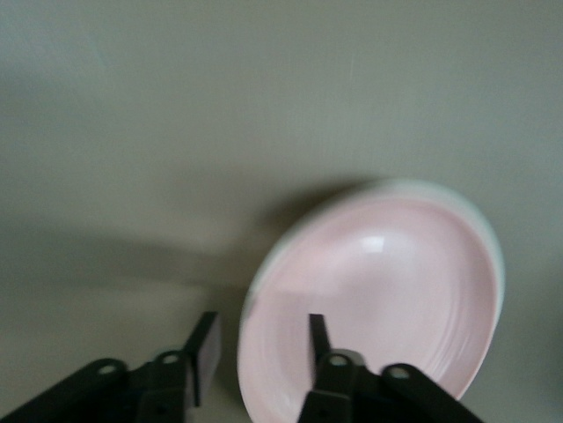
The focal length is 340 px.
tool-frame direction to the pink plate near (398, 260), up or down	Up.
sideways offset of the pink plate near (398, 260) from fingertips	Right 3.4 in.
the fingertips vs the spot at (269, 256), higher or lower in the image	Lower.
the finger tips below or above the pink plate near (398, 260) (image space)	Below.
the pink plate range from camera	9.0 in.
